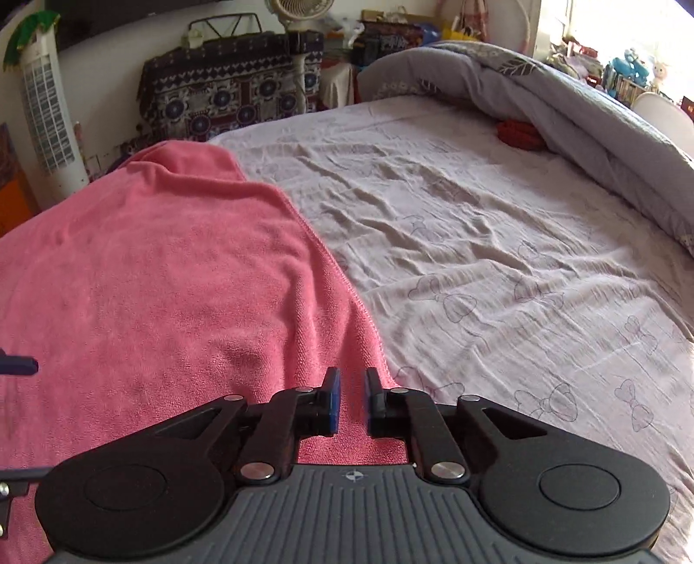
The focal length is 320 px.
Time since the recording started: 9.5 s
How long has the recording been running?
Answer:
The recording has been running for 9.5 seconds.
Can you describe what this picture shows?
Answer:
A black gripper is held over a bed with a pale patterned sheet, a pink blanket and a rolled-back grey duvet, with a tower fan and other household items in the background.
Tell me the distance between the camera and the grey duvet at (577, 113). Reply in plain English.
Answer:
Its depth is about 44.0 centimetres.
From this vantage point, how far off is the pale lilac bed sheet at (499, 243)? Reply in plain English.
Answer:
Depth: 31.9 centimetres.
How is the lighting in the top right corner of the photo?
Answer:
Very bright, washed out
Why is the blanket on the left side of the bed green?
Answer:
The blanket on the left is pink, not green.
